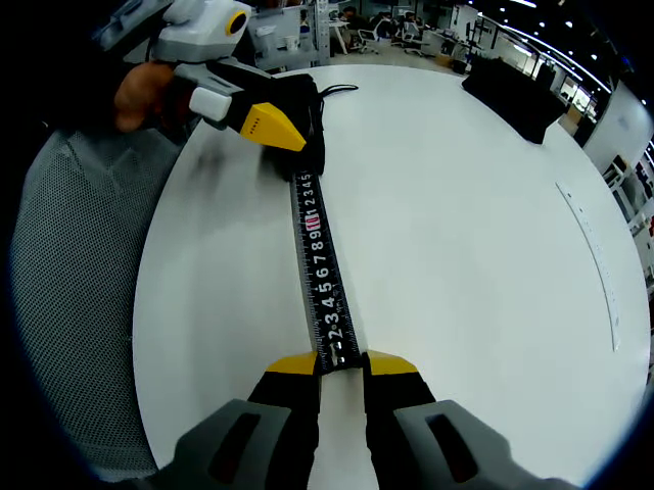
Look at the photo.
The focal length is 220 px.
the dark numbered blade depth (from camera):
13 cm
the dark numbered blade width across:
2 cm
